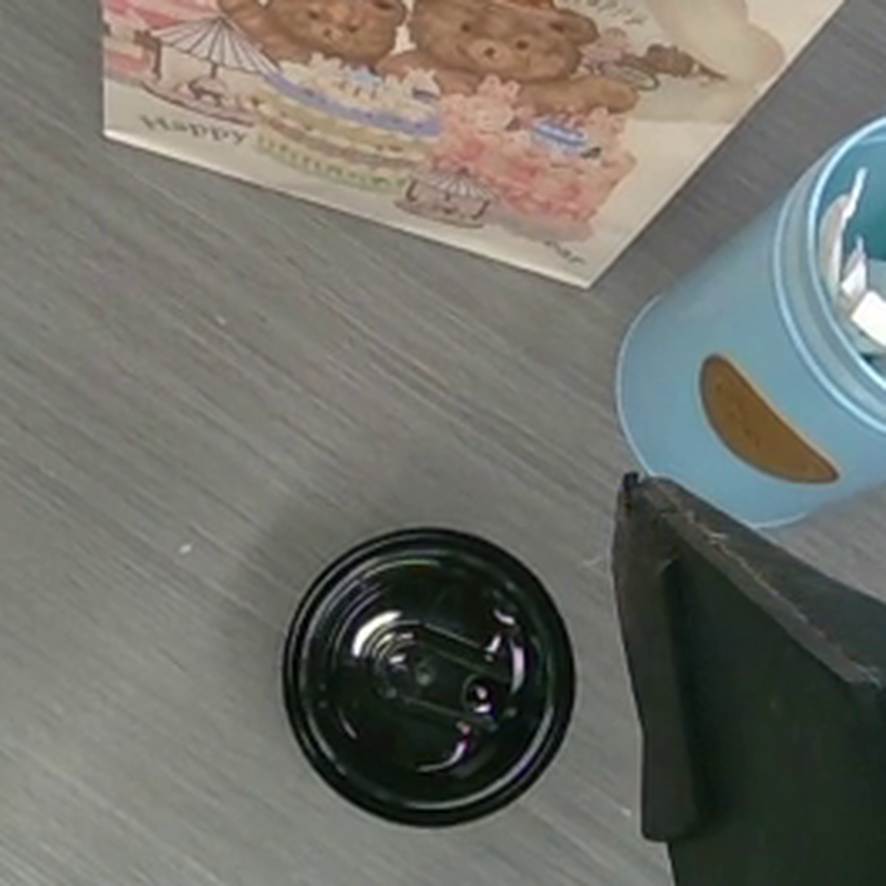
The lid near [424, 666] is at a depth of 41.3 centimetres.
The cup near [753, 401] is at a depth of 43.5 centimetres.
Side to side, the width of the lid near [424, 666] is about 8.9 centimetres.
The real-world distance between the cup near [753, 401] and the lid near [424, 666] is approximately 14.0 centimetres.
